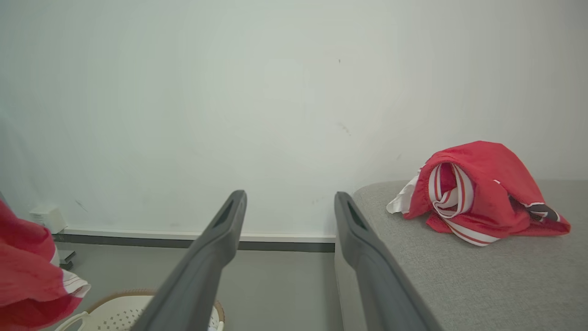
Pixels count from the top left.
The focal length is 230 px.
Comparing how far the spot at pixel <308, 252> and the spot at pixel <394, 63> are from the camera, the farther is the spot at pixel <308, 252>.
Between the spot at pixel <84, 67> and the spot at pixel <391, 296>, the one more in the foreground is the spot at pixel <391, 296>.
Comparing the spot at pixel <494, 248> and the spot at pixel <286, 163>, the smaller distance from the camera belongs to the spot at pixel <494, 248>.
